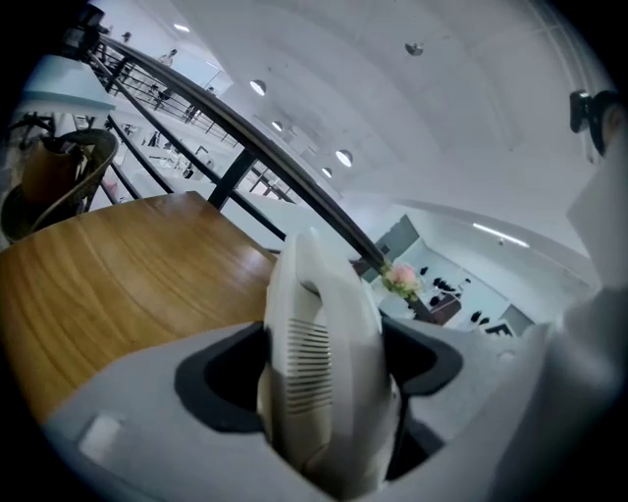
Q: How far from the camera would you say the spot at pixel 214,231 is in m?
A: 0.33 m.
Q: How far from the camera would you say the spot at pixel 451,288 is in m?
A: 2.27 m.
Q: How far from the camera would you say the spot at pixel 424,245 is in m?
A: 3.35 m.
Q: How far from the camera would you say the spot at pixel 392,196 is in m?
A: 2.53 m.
Q: How far from the camera would you say the spot at pixel 287,225 is in m?
A: 1.81 m.
Q: How far from the camera would you say the spot at pixel 437,320 is in m?
A: 0.91 m.
